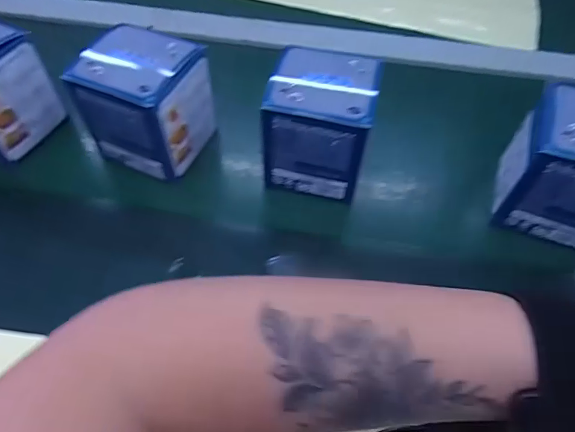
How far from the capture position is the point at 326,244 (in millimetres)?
394

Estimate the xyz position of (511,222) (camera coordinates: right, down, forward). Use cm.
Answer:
(18.5, 0.6, 35.6)

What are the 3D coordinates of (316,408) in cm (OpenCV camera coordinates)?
(1.0, 6.5, 14.5)

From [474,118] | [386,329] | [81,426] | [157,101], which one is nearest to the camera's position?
[81,426]

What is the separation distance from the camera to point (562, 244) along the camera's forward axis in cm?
35.5

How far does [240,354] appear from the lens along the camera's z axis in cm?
15.1

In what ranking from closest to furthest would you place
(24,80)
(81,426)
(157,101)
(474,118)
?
(81,426)
(157,101)
(24,80)
(474,118)

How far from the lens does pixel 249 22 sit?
0.52 m

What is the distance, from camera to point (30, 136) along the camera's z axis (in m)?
0.40

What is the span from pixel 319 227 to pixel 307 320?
0.820ft

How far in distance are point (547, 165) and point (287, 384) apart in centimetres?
26.1

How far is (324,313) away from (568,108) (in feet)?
0.90

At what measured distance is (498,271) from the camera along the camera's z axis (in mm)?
395

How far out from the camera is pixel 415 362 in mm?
141

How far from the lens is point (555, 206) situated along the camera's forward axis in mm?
329

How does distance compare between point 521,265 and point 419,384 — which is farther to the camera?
point 521,265

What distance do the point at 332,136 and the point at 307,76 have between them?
2.01 inches

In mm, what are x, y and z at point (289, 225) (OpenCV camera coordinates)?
(1, 9, 398)

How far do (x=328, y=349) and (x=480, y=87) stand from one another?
35.7 cm

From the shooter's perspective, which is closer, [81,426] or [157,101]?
[81,426]

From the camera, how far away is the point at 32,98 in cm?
38.7

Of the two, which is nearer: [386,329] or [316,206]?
[386,329]

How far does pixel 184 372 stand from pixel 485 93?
0.38 metres
